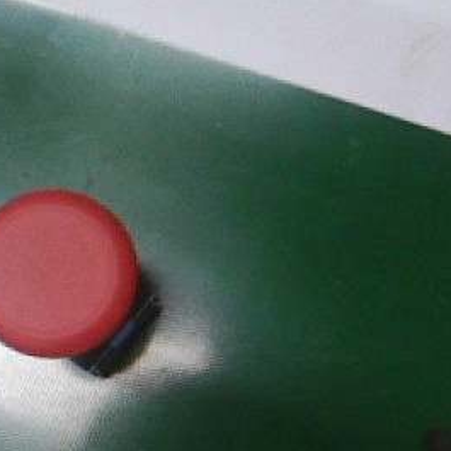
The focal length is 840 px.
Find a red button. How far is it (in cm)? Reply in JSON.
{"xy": [53, 261], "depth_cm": 15.9}
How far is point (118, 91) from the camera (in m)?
0.262
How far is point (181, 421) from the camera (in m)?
0.248
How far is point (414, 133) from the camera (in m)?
0.259
